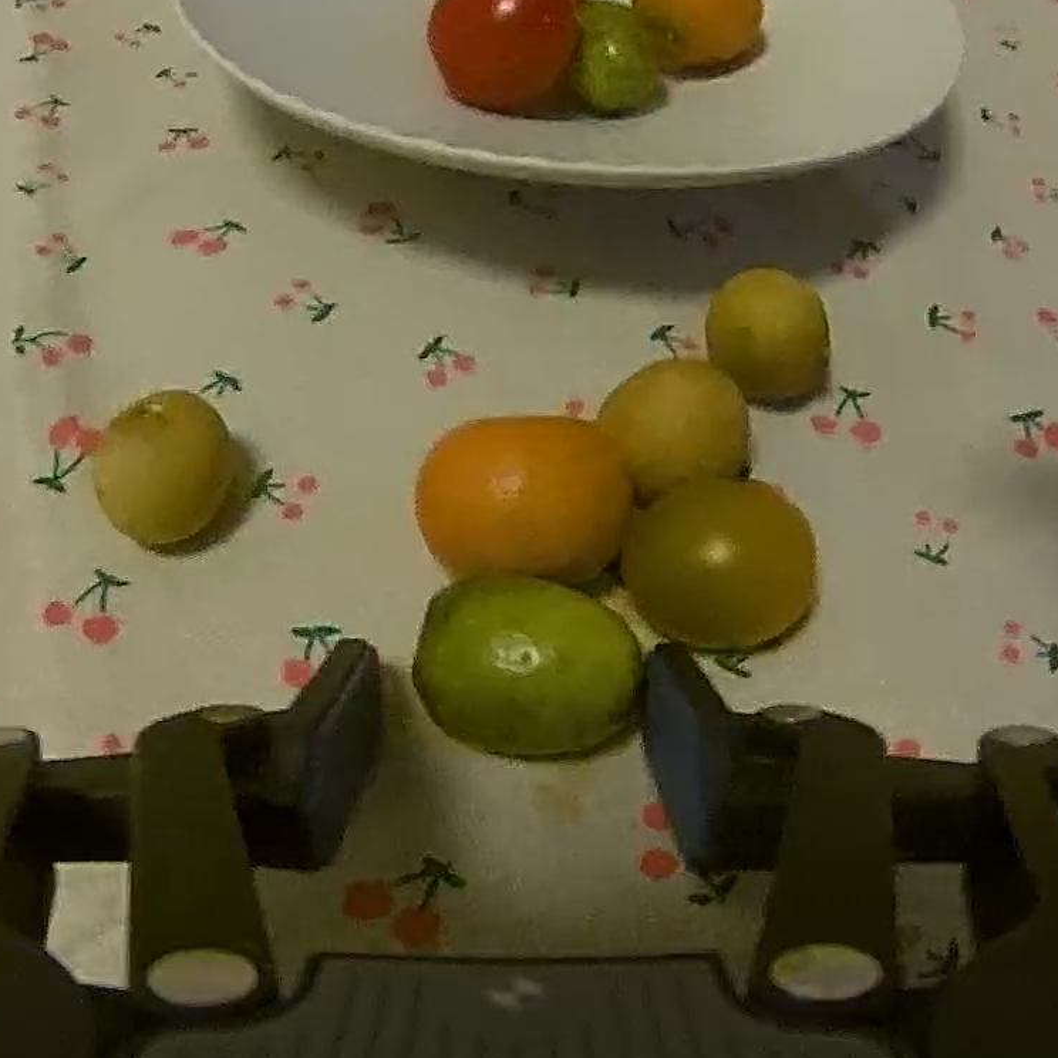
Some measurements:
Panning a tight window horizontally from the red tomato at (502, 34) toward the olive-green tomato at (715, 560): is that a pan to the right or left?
right
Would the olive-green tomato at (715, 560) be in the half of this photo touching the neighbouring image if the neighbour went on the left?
no
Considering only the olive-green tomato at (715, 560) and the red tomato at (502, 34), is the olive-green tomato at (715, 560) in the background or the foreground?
the foreground
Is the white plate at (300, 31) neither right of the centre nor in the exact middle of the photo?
yes
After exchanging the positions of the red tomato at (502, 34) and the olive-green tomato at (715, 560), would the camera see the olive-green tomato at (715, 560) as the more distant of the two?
yes
